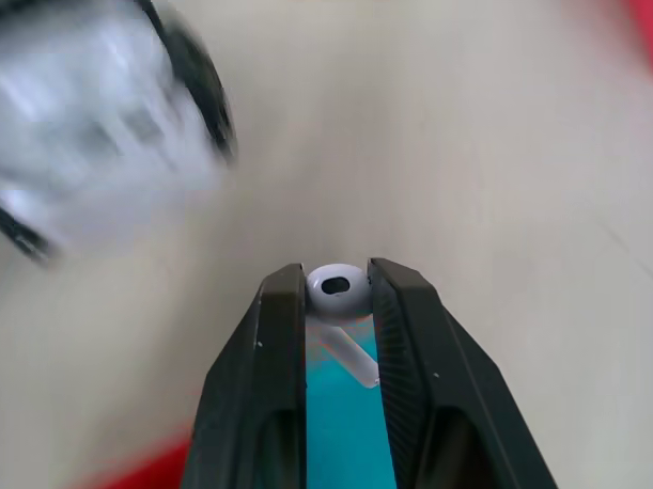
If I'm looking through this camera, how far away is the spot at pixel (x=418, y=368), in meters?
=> 0.064 meters
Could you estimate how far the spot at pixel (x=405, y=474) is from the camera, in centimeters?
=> 7.0 centimeters
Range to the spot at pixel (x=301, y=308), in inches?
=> 2.9 inches
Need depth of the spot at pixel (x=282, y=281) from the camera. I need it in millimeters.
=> 82 millimeters
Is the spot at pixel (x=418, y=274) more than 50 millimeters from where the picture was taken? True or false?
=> true
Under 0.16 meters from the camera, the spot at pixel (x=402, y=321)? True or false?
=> true
